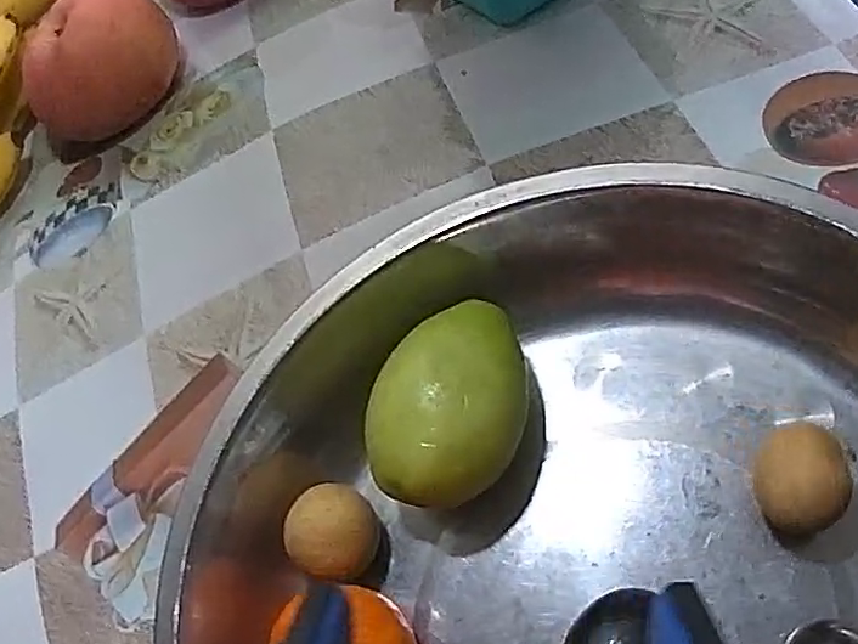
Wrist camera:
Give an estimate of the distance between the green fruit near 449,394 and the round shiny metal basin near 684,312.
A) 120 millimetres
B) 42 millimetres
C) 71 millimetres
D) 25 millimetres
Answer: C
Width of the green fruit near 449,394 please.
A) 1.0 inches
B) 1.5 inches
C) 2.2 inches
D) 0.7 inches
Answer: B
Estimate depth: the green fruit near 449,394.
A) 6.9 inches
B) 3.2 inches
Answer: A
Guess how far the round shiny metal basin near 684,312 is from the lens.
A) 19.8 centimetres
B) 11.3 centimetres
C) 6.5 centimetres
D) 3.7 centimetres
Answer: A
